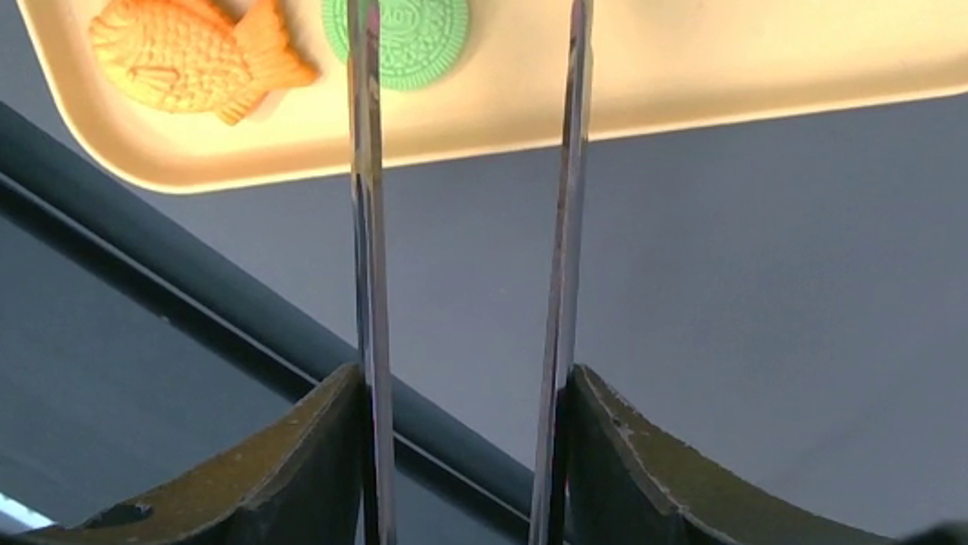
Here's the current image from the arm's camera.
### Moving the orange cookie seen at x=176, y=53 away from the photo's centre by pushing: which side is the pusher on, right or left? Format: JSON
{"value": "right"}

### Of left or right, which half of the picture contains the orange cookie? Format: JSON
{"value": "left"}

